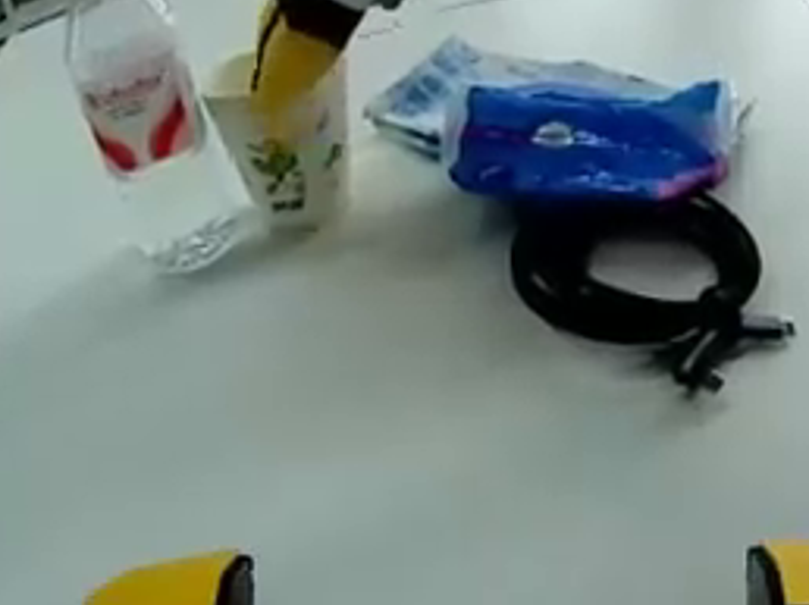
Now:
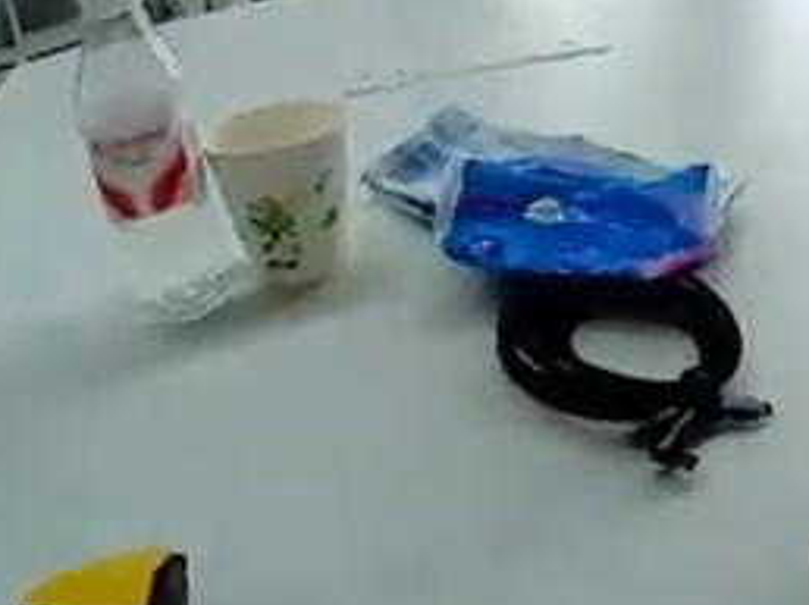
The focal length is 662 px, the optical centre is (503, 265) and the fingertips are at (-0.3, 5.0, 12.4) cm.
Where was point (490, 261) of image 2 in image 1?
[500, 188]
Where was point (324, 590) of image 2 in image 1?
[349, 540]
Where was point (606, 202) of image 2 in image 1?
[615, 123]
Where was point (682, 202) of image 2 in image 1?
[692, 120]
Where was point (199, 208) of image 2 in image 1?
[199, 154]
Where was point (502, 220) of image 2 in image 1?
[510, 147]
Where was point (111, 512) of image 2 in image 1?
[129, 477]
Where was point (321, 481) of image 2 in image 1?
[338, 424]
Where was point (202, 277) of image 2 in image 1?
[207, 225]
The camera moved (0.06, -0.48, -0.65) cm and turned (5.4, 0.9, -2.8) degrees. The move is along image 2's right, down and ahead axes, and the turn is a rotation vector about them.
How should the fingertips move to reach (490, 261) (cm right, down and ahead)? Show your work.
In image 1: (500, 188)
Lens distortion: small
Without the rotation = (500, 188) rotated by (-5.4, -0.9, 2.8) degrees = (492, 250)
Parallax in y = 250 − 261 = -11 px
Pixels from centre = 250 − 265 = -15 px
Depth = (focal length × move down − pixels from centre × move ahead) ÷ parallax = (662 × (-0.48) − (-15) × (-0.65)) ÷ (-11) = (-317.76 − 9.75) ÷ (-11) = -327.51 ÷ (-11) = 29.8 cm
Right of the camera = (x − centre x) × depth ÷ focal length = (490 − 503) × 29.8 ÷ 662 = -0.6 cm
Down from the camera = (y − centre y) × depth ÷ focal length = (261 − 265) × 29.8 ÷ 662 = -0.2 cm
Offset = (right, down, depth) − fingertips = (-0.6, -0.2, 29.8) − (-0.3, 5.0, 12.4) = (-0.3, -5.2, 17.4) cm
Is that point where the fingertips would close? no
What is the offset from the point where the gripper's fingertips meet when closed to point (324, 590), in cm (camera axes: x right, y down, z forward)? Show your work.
In image 1: (349, 540)
Lens distortion: too large to triangulate
Estimated depth ≈ 19.4 cm
Right of the camera ≈ -5.9 cm
Down from the camera ≈ 10.8 cm
Offset = (right, down, depth) − fingertips = (-5.9, 10.8, 19.4) − (-0.3, 5.0, 12.4) = (-5.6, 5.8, 7.0) cm
Is that point where the fingertips would close? no
